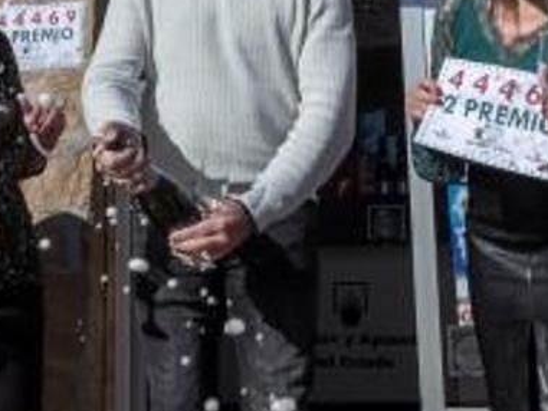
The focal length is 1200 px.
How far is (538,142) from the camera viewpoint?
2.75 m

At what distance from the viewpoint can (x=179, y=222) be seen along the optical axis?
2.77 m

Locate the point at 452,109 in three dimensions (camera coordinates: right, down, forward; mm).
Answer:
(426, -231, 2878)

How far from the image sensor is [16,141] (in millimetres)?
3083

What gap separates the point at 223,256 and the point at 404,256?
3761 millimetres

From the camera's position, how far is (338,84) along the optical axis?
2.88 metres

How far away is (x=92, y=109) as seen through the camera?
2.83m

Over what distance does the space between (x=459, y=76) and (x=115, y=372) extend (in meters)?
1.84

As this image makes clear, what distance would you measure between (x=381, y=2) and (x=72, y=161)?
5.04 feet

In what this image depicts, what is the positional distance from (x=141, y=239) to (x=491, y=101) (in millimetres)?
938

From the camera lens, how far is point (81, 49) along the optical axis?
4.12 meters

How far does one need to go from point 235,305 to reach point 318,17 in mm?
727

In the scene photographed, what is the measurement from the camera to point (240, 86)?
288 cm

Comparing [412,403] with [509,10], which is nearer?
[509,10]

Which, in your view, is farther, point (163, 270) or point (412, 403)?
point (412, 403)

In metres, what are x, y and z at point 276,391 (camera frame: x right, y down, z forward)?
(0.01, 0.43, 2.82)

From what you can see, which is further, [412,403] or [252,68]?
[412,403]

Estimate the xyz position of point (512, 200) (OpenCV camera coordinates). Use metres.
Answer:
(0.56, -0.01, 2.85)

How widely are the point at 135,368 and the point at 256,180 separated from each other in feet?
5.38

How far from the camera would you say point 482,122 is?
111 inches

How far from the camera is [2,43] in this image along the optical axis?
3.15 m
